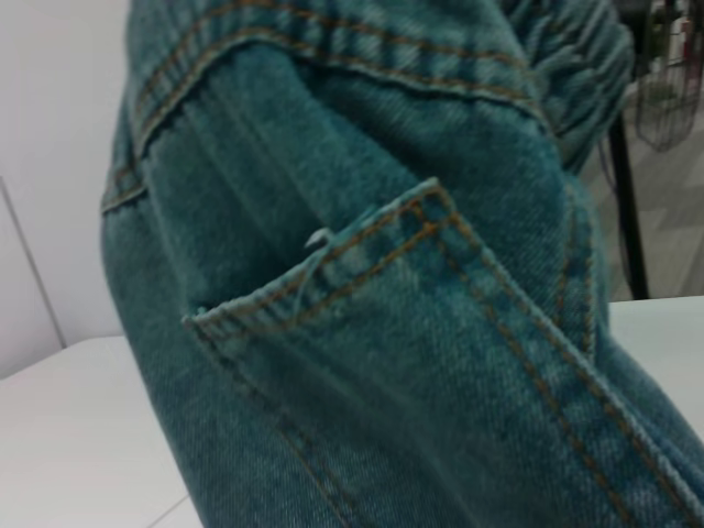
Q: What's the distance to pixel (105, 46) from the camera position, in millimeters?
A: 849 mm.
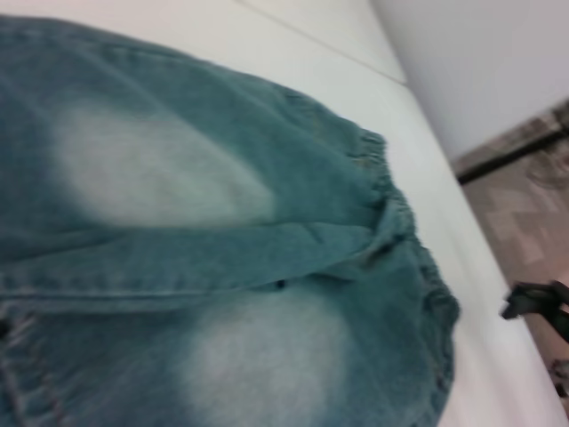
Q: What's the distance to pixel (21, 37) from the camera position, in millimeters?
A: 297 mm.
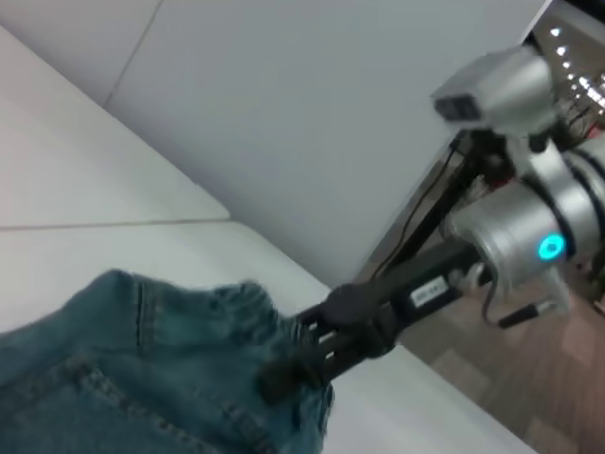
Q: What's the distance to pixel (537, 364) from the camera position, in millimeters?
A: 3642 mm.
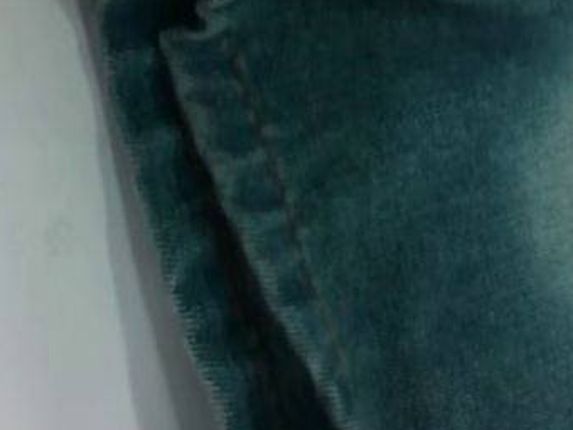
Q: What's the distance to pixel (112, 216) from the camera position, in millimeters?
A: 170 mm.
